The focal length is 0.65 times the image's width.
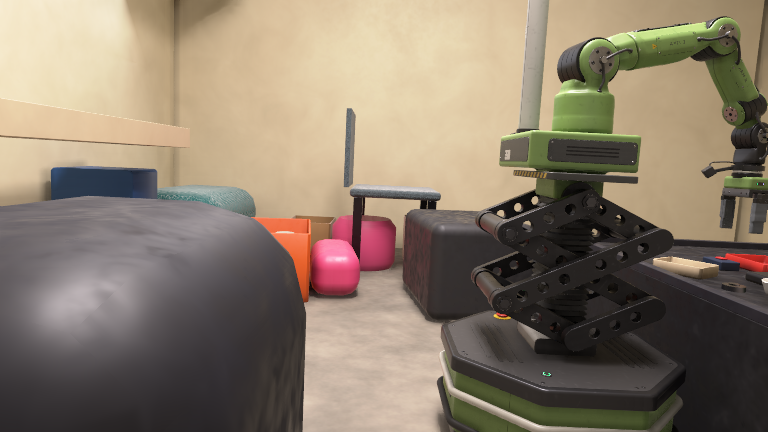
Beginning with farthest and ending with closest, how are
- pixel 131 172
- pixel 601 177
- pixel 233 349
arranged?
1. pixel 131 172
2. pixel 601 177
3. pixel 233 349

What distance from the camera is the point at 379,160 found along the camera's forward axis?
3780 mm

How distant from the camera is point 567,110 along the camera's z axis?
111.7 cm

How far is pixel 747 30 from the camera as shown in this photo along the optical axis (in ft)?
12.098

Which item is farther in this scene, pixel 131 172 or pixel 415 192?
pixel 415 192

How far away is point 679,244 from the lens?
6.639ft

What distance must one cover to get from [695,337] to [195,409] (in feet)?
4.211

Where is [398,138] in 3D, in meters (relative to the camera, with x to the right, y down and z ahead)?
(0.109, -0.581, 3.763)

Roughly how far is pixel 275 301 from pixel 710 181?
429.8 centimetres

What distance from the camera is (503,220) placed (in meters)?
1.081

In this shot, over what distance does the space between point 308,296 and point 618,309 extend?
1.498 meters

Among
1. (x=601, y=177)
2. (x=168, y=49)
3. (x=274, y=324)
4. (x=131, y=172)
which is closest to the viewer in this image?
(x=274, y=324)

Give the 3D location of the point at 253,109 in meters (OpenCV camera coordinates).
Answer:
(-0.971, -0.792, 3.734)

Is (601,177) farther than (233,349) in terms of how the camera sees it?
Yes

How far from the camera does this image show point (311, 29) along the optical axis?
3.673 meters

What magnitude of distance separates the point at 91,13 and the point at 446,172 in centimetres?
243.2

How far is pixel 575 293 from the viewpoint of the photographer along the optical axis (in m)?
1.131

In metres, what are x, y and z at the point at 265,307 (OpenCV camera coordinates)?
(-0.081, 0.062, 0.341)

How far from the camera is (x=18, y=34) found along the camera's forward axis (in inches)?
83.75

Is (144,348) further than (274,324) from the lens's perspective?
No

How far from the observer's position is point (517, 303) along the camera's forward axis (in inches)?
42.25

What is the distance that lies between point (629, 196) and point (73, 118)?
11.866 feet

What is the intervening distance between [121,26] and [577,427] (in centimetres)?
314.3
